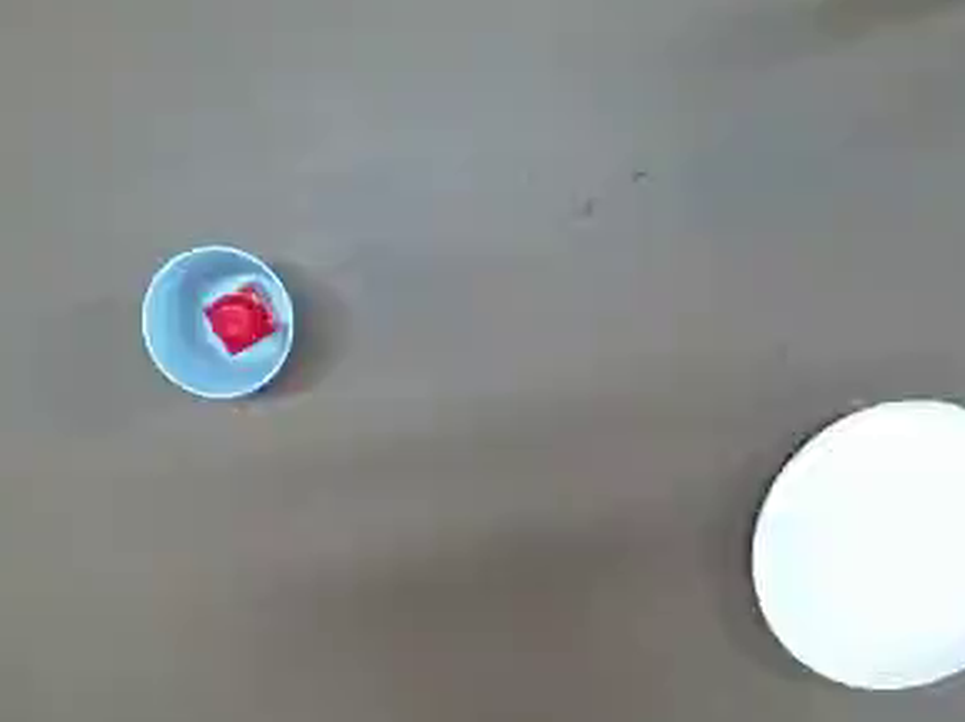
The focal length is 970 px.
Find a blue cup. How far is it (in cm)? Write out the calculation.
Pixel: (186, 348)
Endpoints: (218, 246), (218, 398)
Apparent size = 398 - 246 = 152 px
Physical size ≈ 8.1 cm
Depth = focal length × physical size / apparent size = 970 × 8.1 / 152 = 51.7 cm
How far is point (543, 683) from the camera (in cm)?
62.4
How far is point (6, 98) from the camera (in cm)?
54.4
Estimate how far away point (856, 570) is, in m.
0.60
